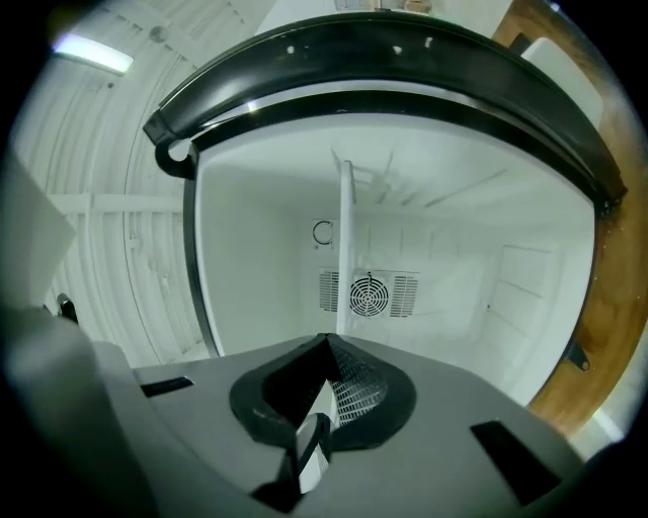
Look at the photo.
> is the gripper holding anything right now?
no, it doesn't look like the gripper is holding anything.
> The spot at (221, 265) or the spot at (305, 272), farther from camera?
spot at (305, 272)
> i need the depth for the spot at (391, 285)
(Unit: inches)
11.0
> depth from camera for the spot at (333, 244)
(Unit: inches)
11.3
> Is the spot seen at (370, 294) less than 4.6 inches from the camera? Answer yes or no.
no
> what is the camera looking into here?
it's looking into an empty white bin or cooler-like container with a black rim and a thin divider.
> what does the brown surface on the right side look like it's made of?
wood
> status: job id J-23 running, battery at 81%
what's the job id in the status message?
the job id is J-23.
